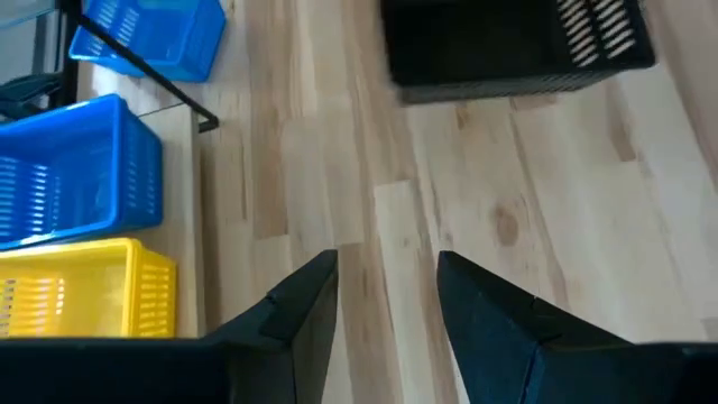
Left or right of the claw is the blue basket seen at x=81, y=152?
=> left
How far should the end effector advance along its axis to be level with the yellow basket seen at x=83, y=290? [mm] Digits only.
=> 193
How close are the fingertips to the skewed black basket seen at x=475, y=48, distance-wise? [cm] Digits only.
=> 30.5
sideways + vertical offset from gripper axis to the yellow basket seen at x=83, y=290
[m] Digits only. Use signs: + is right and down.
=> -0.273, 0.135
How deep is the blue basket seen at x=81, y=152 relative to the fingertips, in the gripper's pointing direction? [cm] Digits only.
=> 25.7
